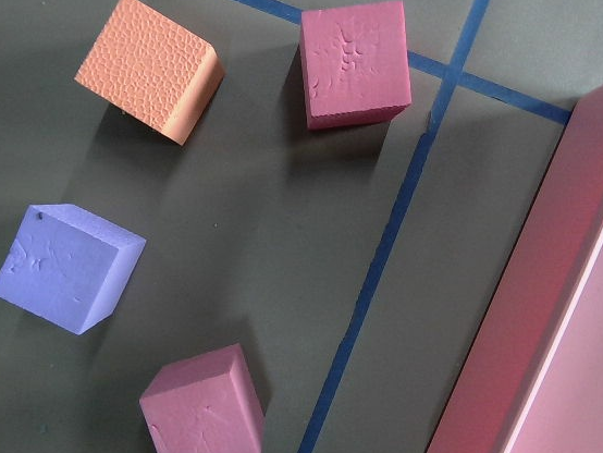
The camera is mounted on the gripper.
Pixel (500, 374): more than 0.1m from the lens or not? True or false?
True
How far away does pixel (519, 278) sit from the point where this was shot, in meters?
Roughly 0.335m.
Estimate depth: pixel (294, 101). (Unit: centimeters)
Around 35.6cm.
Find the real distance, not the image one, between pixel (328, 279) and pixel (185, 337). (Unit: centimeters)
11.2cm
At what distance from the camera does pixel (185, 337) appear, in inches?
14.3in from the camera.
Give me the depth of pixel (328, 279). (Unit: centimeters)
Somewhere near 36.3cm.
